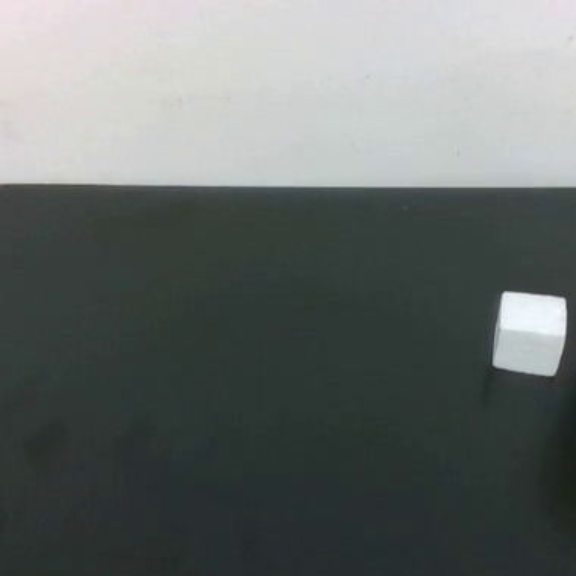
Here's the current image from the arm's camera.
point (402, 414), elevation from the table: 0.0 cm
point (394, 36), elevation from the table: 10.4 cm
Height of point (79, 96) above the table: 5.9 cm
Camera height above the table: 30.1 cm
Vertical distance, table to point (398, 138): 3.4 cm
